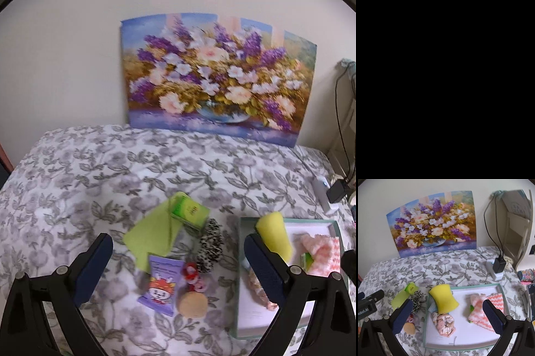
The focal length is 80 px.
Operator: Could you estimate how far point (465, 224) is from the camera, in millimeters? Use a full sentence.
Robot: Seen from the camera, point (465, 224) lies at a depth of 449 mm.
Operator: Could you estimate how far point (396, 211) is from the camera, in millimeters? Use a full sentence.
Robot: Seen from the camera, point (396, 211) lies at a depth of 404 mm.
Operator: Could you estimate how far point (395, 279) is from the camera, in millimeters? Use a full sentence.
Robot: Seen from the camera, point (395, 279) lies at a depth of 435 mm.
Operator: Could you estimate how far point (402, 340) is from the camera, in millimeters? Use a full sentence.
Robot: Seen from the camera, point (402, 340) lies at a depth of 196 mm.
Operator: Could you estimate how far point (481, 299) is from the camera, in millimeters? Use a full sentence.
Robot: Seen from the camera, point (481, 299) lies at a depth of 225 mm.
